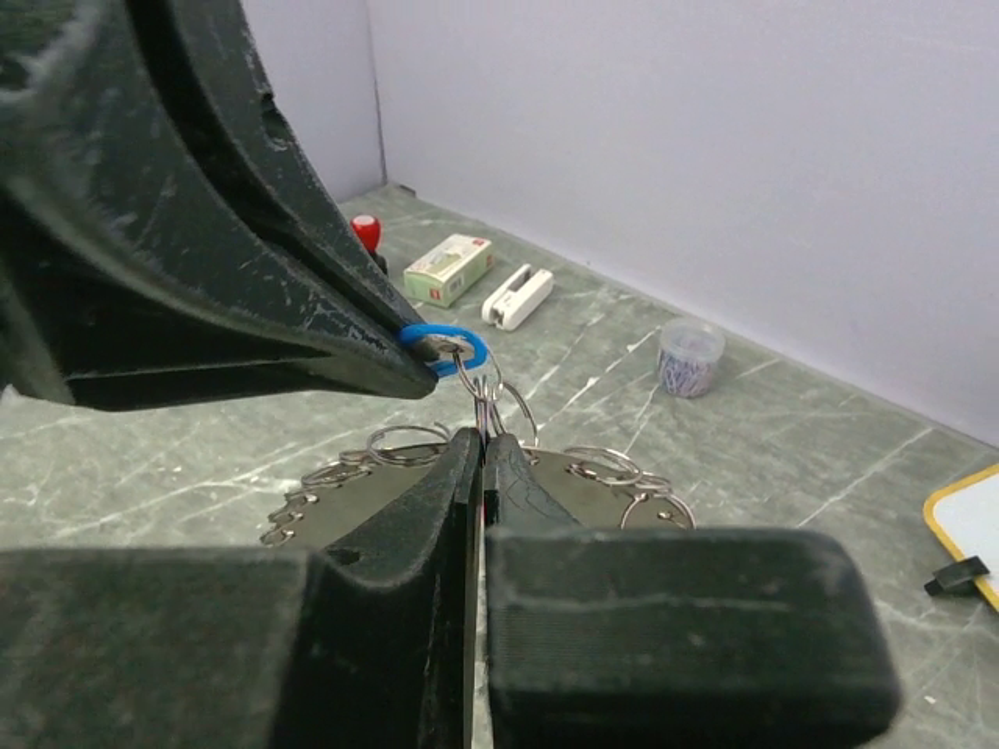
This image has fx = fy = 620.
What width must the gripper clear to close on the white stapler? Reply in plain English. 0.047 meters
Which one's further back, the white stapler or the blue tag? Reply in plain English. I think the white stapler.
